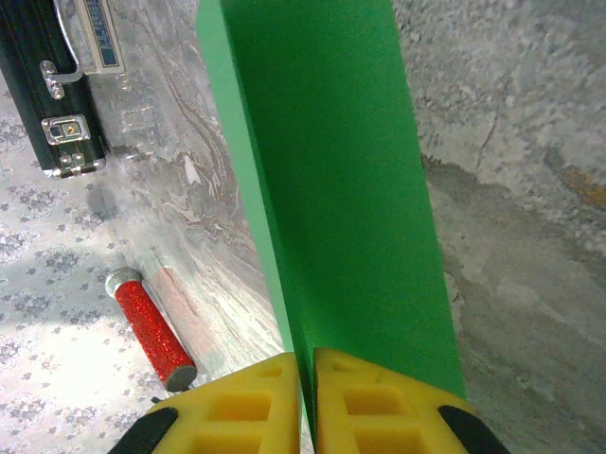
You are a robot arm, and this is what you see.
(1) How big is the sideways gap from the hand to the black case at (32, 40), and which way in centimeters?
Solution: left: 27 cm
(2) With 62 cm more along my pointing direction, would I still be short of the black case at (32, 40)? Answer yes or no.
Solution: no
(3) In the wrist camera's image, what's the vertical gap between the black case at (32, 40) and the gripper's pointing direction in centimeters?
Solution: up: 8 cm
